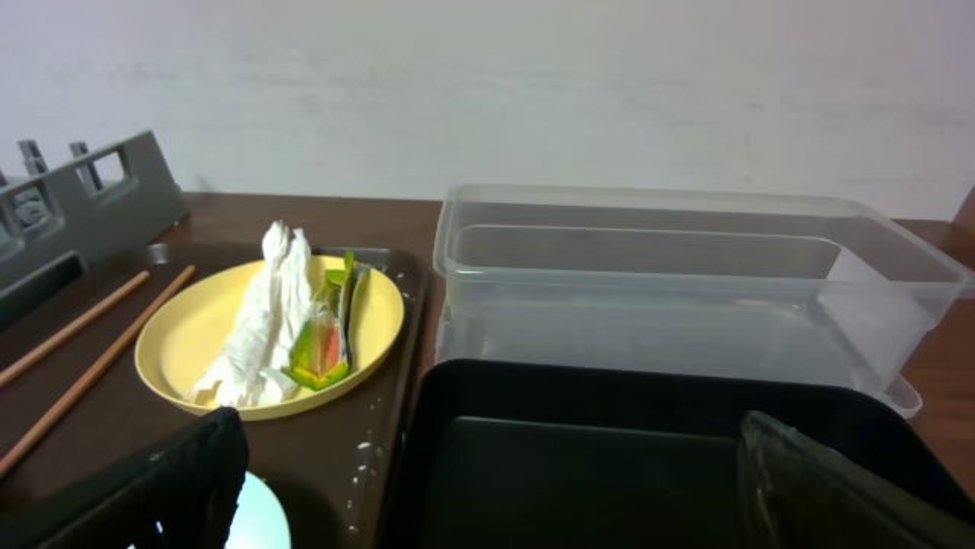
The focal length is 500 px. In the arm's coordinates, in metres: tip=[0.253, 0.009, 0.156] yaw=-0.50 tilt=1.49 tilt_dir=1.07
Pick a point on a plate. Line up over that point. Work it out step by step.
Plate: pixel (182, 359)
Spot straight below the gripper: below the image
Offset right in the image ≈ -0.215 m
Offset up in the image ≈ 0.206 m
Image right, in the arm's axes = (cos(yaw), sin(yaw)) = (cos(-0.50), sin(-0.50)) = (0.878, -0.479)
Image up, in the arm's axes = (-sin(yaw), cos(yaw)) = (0.479, 0.878)
Move = offset right × image right + offset up × image up = -0.215 × (0.878, -0.479) + 0.206 × (0.479, 0.878) = (-0.090, 0.284) m
New position = tip + move = (0.253, 0.009) + (-0.090, 0.284) = (0.163, 0.293) m
Distance to move = √((-0.090)² + 0.284²) = 0.298 m
Already lined up (within 0.02 m)? 0.298 ≥ 0.02, so no
